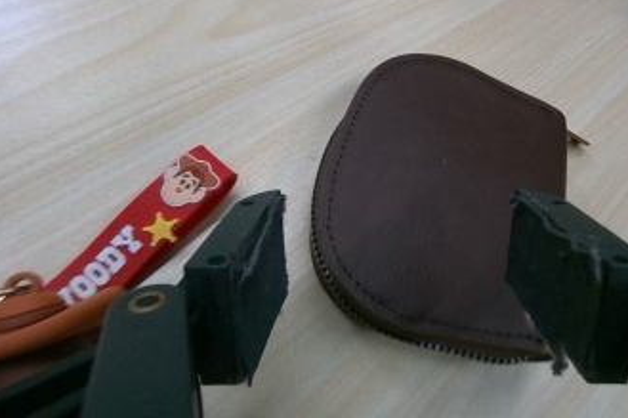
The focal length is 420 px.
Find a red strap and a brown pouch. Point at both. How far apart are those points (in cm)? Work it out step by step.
Red strap: at (168, 209), depth ~ 12.7 cm
Brown pouch: at (447, 140), depth ~ 14.5 cm
Offset across the image ~ 9.2 cm
Depth offset = 14.5 - 12.7 = 1.8 cm
Distance = sqrt(offset across the image**2 + depth offset**2) = sqrt(9.2**2 + 1.8**2) = 9.4 cm
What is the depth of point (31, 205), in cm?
12.9
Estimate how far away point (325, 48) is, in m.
0.186
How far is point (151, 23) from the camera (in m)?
0.171
